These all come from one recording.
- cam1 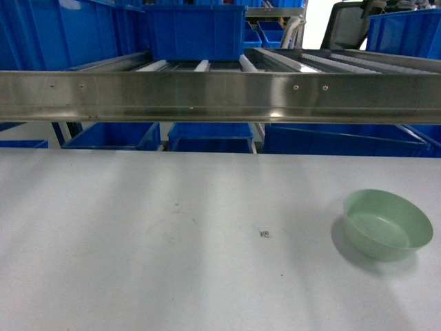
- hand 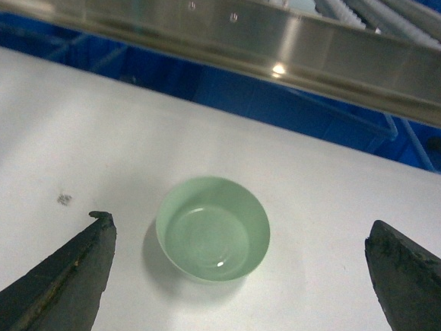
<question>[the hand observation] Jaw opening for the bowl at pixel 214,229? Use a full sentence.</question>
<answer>The width of the bowl at pixel 214,229 is 118 millimeters.</answer>
